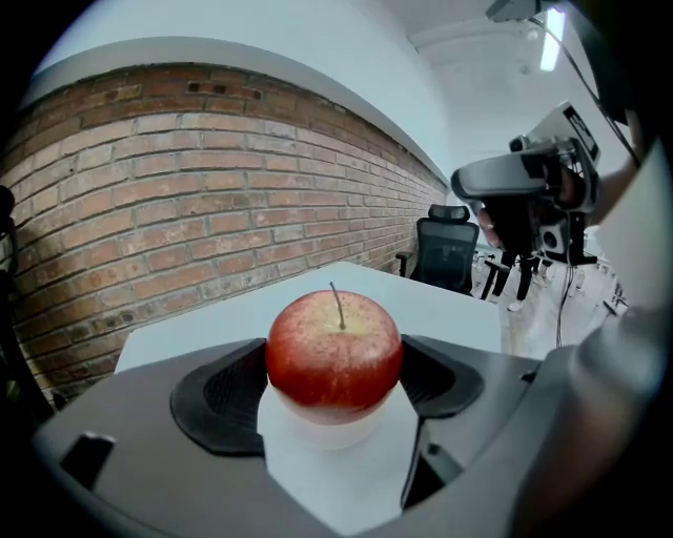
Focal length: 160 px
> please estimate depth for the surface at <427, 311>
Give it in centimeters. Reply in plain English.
The distance between the lens and the surface at <427, 311> is 33.4 cm.
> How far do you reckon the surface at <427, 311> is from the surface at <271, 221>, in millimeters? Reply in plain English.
The straight-line distance between the surface at <427, 311> and the surface at <271, 221> is 497 mm.
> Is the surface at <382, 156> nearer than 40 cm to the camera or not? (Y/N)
N
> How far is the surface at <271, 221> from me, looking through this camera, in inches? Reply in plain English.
The estimated depth of the surface at <271, 221> from the camera is 18.2 in.
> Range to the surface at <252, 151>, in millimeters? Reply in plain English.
The surface at <252, 151> has a depth from the camera of 364 mm.
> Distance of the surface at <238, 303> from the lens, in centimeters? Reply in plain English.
Seen from the camera, the surface at <238, 303> lies at a depth of 39.6 cm.
